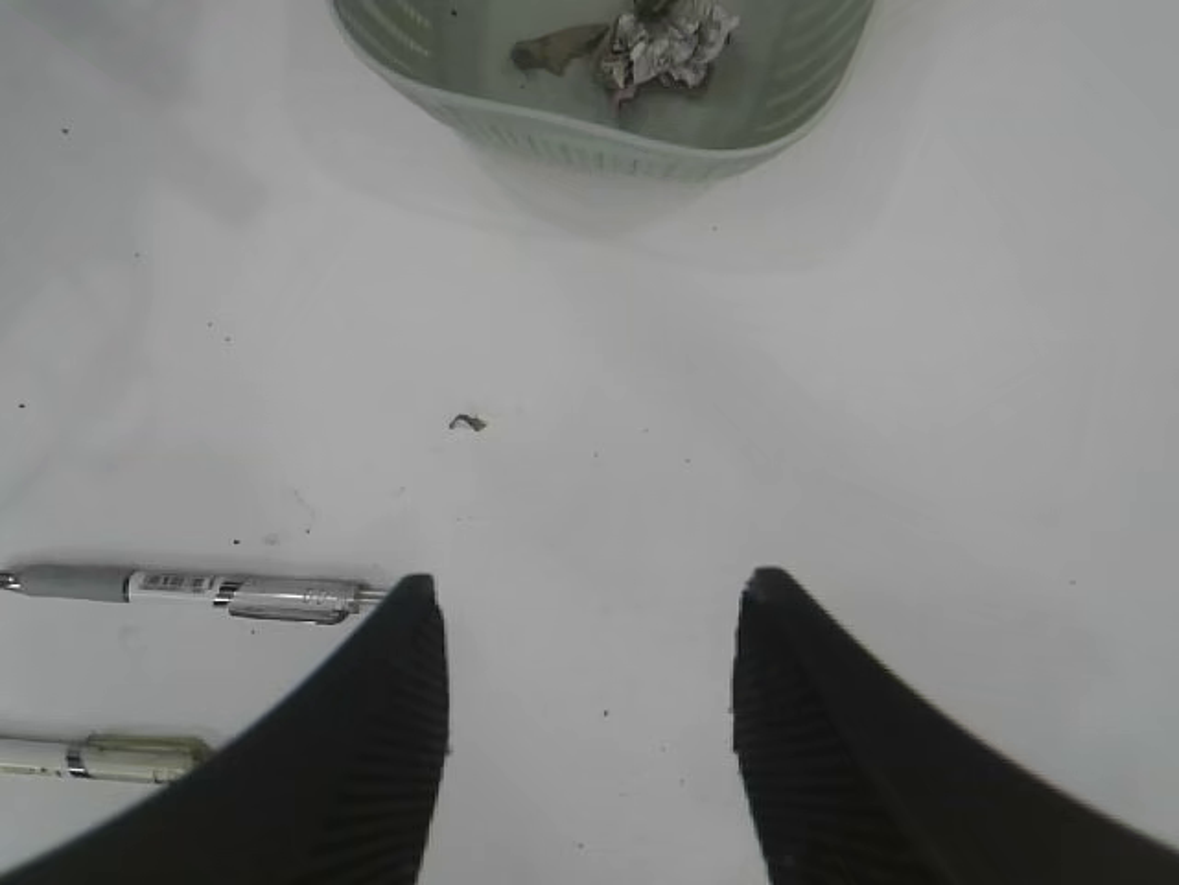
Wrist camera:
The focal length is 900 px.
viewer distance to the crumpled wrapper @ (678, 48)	318 mm.
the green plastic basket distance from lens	326 mm.
